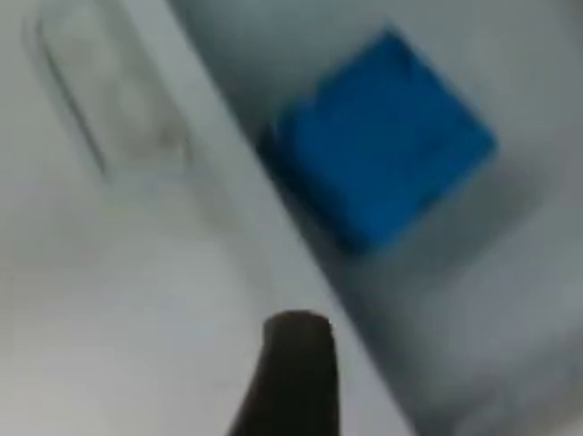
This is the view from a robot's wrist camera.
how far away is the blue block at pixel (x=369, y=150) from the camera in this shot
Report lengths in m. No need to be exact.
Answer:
approximately 0.31 m
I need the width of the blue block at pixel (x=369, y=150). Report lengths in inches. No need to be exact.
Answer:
approximately 2 in
